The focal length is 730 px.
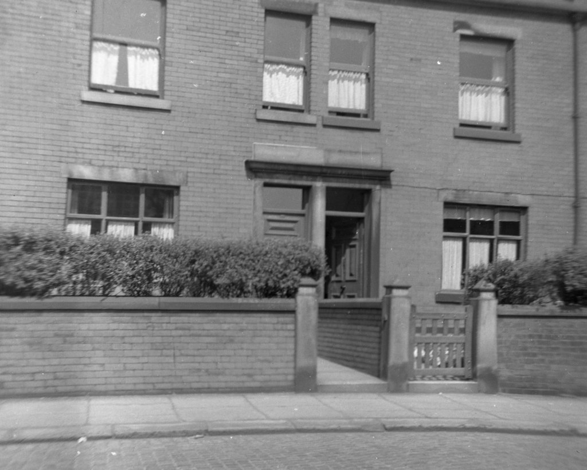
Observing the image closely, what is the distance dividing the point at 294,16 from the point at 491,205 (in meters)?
5.48

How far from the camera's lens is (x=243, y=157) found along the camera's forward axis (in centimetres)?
1344

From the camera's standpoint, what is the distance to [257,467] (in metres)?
6.25

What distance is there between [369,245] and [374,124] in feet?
7.71

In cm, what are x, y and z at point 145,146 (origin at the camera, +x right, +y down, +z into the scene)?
(-263, -158, 1297)

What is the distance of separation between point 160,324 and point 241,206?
13.9ft

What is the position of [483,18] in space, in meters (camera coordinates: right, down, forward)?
(3.95, -4.49, 15.12)

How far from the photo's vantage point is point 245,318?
984 cm

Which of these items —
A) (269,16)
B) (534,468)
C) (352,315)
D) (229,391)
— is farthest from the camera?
(269,16)

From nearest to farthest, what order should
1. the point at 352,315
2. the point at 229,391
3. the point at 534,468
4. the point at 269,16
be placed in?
1. the point at 534,468
2. the point at 229,391
3. the point at 352,315
4. the point at 269,16

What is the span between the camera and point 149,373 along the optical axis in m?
9.43

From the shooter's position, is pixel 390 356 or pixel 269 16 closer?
pixel 390 356

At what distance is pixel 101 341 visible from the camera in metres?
9.29

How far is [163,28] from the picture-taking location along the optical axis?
13.4 metres

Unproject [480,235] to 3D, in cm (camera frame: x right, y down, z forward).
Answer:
(383, 2, 1488)

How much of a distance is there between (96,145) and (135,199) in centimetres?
116

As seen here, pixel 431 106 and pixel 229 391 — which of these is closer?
pixel 229 391

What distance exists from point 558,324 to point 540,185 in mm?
4914

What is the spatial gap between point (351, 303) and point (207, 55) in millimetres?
5359

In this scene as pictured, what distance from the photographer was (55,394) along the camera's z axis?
9109 mm

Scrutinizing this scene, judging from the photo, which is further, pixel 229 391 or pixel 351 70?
pixel 351 70

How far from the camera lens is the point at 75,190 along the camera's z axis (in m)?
12.7

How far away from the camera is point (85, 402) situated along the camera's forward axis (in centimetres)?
885
